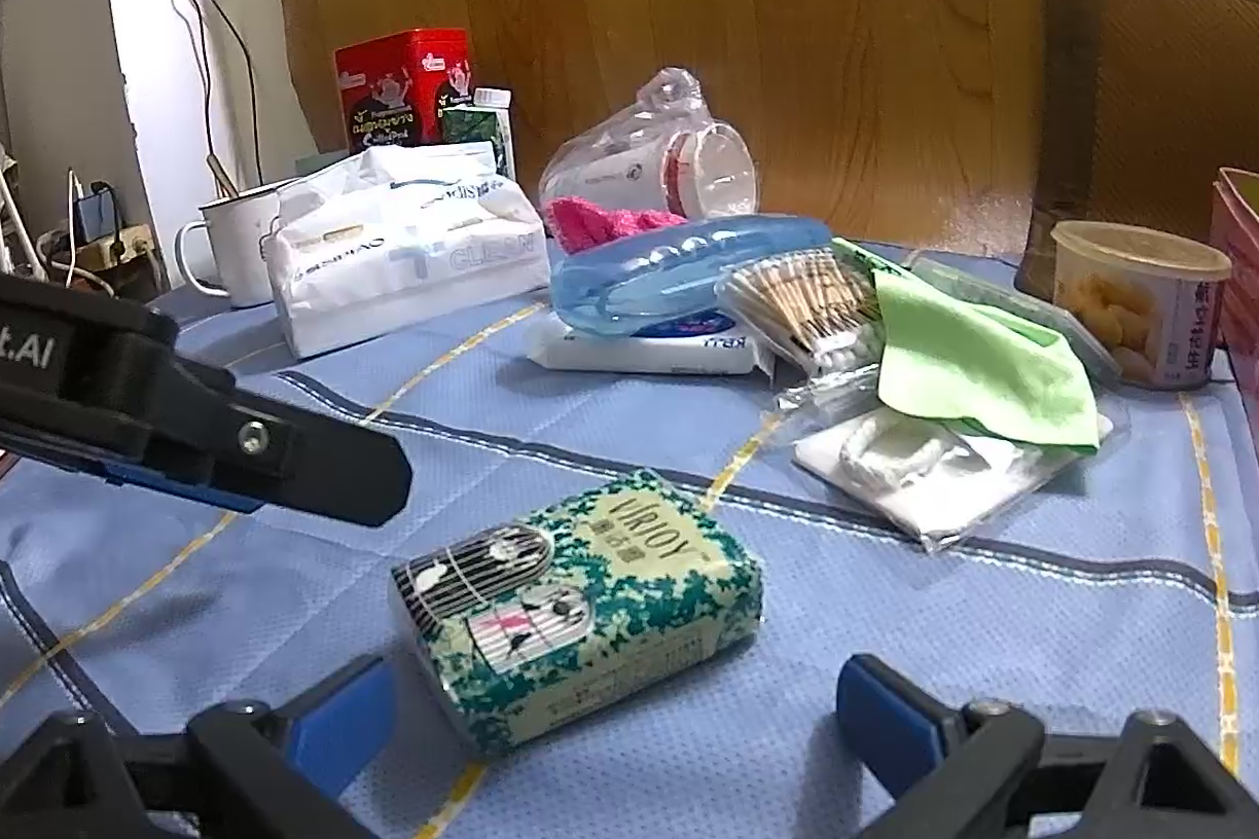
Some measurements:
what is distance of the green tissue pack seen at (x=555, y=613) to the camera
Looks like 162 millimeters.

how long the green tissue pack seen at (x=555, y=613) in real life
About 74 millimeters.

